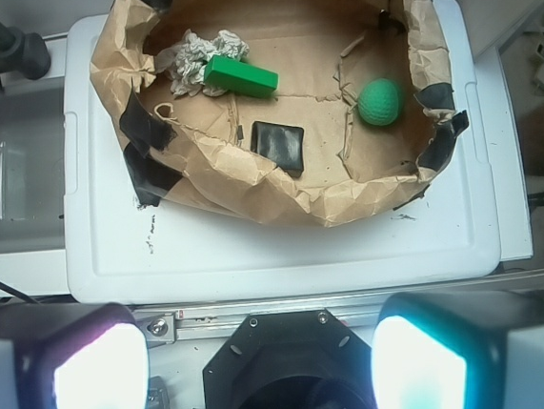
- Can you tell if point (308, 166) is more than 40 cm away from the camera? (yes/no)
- no
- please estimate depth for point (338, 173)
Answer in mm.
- ~297 mm
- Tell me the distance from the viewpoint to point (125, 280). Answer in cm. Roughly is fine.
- ~30 cm
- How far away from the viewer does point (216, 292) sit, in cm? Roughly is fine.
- ~30 cm
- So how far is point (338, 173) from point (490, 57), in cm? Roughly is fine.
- ~22 cm
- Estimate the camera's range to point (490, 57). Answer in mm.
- ~336 mm
